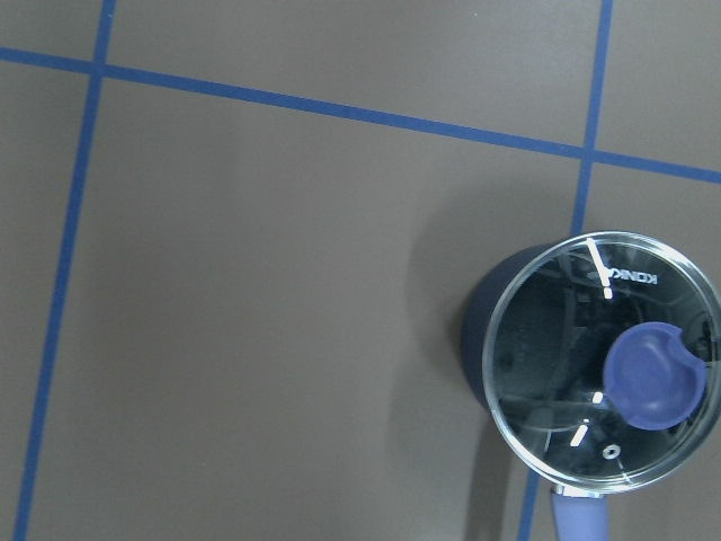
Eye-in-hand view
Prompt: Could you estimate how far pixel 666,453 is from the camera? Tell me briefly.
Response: Looks like 34.7 cm.

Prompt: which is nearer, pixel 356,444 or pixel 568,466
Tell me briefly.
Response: Pixel 568,466 is nearer.

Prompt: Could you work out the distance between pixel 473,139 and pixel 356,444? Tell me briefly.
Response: I'd say 26.7 cm.

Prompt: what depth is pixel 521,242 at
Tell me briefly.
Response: It's 43.2 cm away.

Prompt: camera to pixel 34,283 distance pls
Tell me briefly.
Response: The camera is 40.4 cm from pixel 34,283.

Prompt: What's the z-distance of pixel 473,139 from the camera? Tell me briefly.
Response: Looks like 42.9 cm.

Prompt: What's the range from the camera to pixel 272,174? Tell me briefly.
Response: About 41.7 cm from the camera.

